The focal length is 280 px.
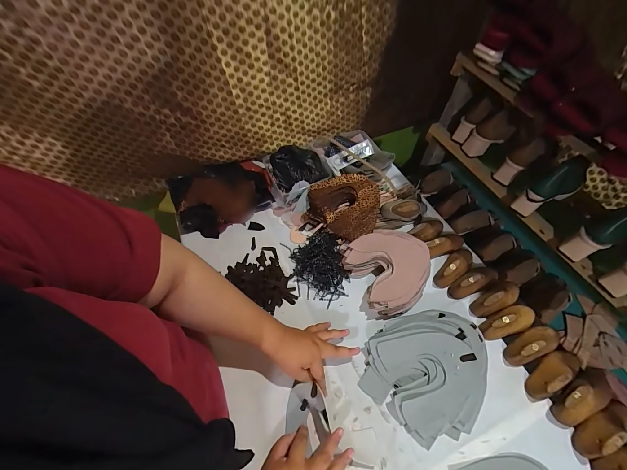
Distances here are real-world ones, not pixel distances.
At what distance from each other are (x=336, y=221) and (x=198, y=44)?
49.9 centimetres

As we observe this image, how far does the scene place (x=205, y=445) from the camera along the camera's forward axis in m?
0.257

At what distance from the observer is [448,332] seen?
1.793 feet

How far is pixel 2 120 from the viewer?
60.1cm

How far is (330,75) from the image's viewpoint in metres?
0.779

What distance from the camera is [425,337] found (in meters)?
0.548

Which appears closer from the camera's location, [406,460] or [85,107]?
[406,460]

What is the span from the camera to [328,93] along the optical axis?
0.817 m

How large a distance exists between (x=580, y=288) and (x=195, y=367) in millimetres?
1097

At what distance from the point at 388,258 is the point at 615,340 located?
27.47 inches

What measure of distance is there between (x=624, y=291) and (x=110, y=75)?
1.137m

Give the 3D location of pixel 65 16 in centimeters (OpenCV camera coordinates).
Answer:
(-44.6, -39.3, 49.5)

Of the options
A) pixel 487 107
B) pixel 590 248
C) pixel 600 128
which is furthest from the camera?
pixel 487 107

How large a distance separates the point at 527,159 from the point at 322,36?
58.4 centimetres

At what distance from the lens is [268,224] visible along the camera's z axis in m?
0.762

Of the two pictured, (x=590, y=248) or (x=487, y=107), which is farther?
(x=487, y=107)

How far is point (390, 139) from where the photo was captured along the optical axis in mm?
1182

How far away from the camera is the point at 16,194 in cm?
21.6

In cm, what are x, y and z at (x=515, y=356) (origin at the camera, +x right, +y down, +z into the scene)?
(40.7, 24.5, 55.4)

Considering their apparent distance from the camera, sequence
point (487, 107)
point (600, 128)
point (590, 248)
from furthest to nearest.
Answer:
point (487, 107) > point (590, 248) > point (600, 128)

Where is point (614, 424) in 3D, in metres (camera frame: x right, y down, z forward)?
(0.542, 0.342, 0.497)

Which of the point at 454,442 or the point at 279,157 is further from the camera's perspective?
the point at 279,157

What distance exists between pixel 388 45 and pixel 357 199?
0.462 meters
